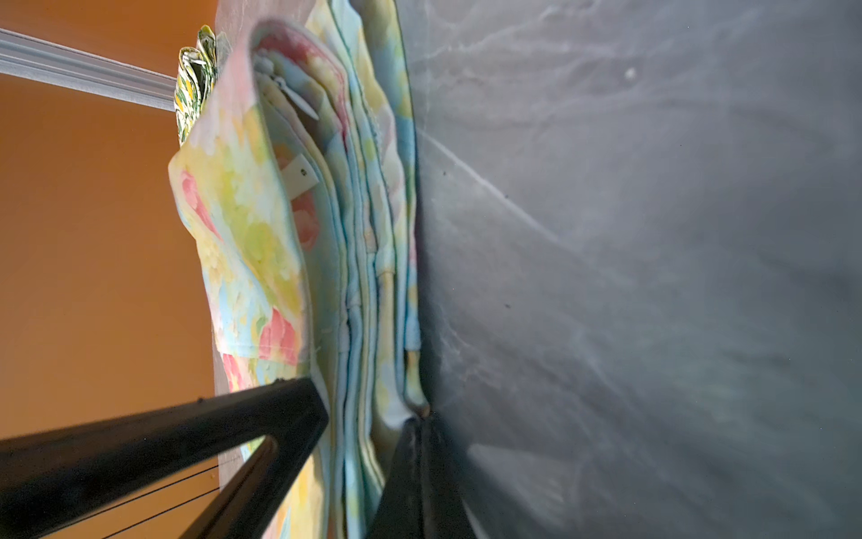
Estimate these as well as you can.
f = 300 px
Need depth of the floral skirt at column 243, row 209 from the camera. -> 111 mm
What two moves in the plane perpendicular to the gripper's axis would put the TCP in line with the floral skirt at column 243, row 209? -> 66 mm to the left; 55 mm up
